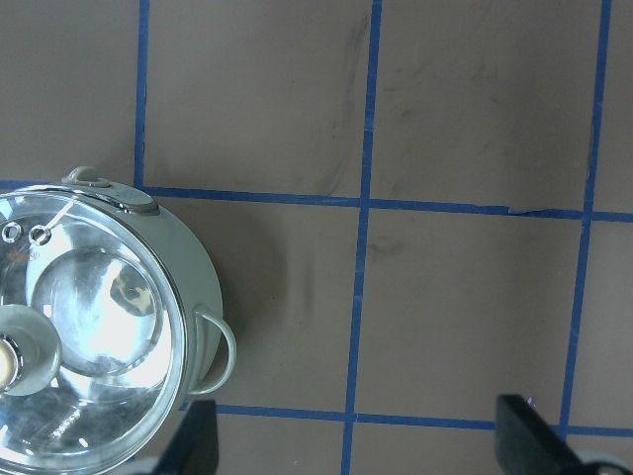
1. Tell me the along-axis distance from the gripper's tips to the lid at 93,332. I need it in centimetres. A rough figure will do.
Around 26 centimetres.
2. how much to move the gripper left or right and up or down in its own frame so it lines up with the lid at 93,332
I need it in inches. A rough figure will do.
Left by 9 inches, then down by 2 inches.
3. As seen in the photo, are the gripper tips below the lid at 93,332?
Yes.
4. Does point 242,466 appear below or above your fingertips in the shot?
Below.
